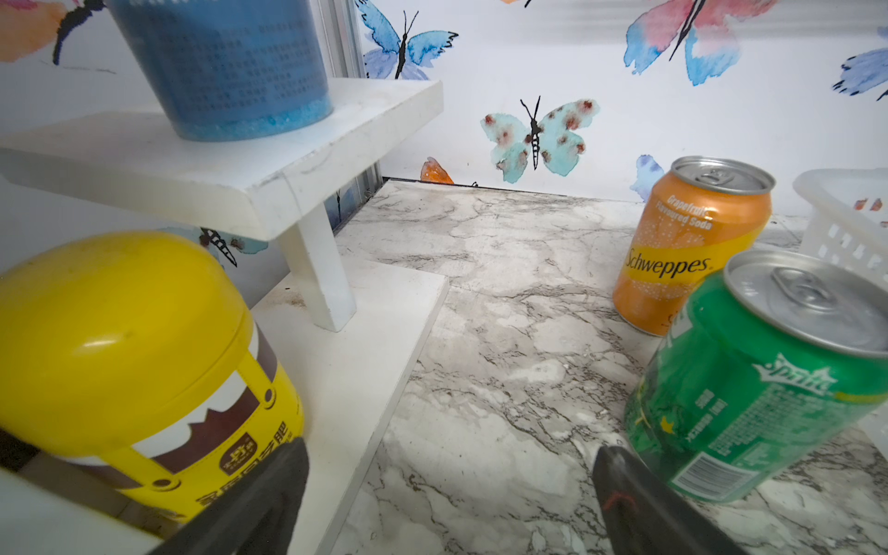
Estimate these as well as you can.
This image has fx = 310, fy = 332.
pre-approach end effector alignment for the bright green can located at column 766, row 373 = right: 4.4 in, up: 0.5 in
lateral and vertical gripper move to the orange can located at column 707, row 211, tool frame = right: 6.0 in, up: 1.6 in
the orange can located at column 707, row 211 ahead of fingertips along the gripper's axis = 4.7 in
